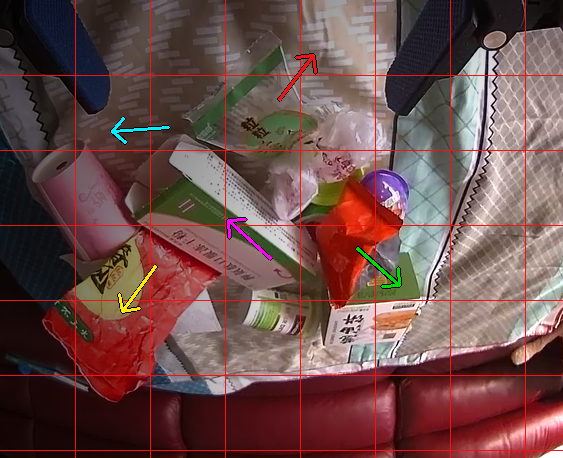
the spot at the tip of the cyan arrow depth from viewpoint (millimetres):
239
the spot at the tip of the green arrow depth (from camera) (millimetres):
329
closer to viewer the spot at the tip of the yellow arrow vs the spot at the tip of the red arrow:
spot at the tip of the red arrow
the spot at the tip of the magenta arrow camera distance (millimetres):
242
